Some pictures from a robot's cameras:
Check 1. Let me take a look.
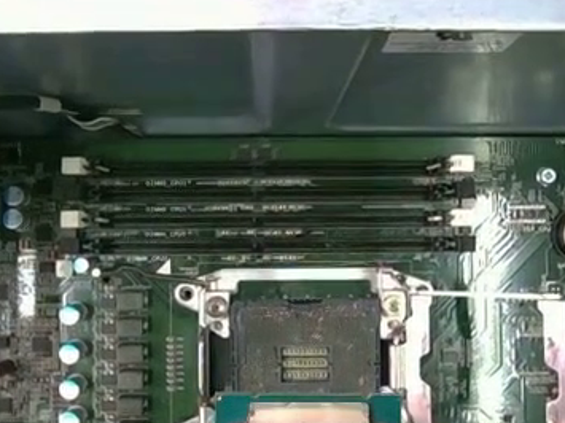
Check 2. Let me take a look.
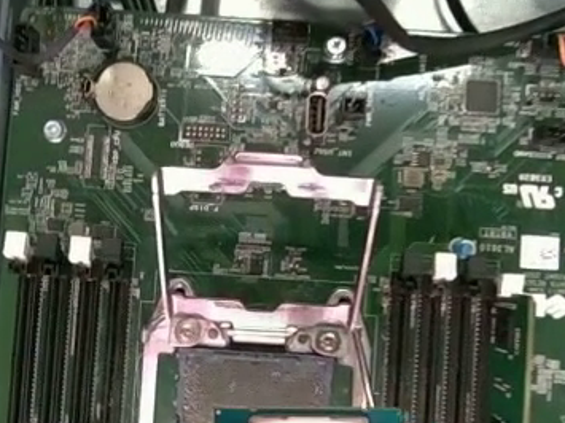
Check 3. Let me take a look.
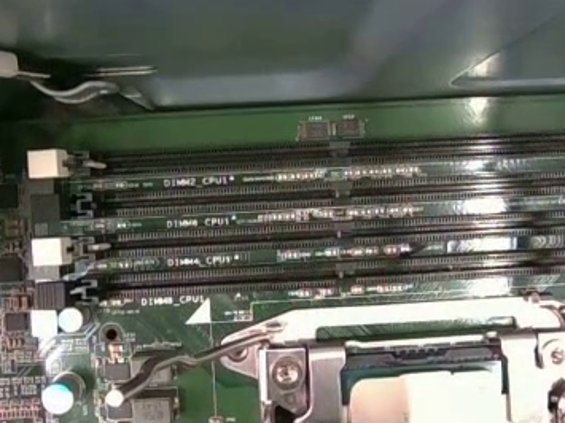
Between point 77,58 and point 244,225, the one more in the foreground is point 77,58.
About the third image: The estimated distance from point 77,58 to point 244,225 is 6.0 cm.
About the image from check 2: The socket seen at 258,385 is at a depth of 20.9 cm.
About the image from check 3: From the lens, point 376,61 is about 13.7 cm away.
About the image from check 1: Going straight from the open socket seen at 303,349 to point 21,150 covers 14.0 cm.
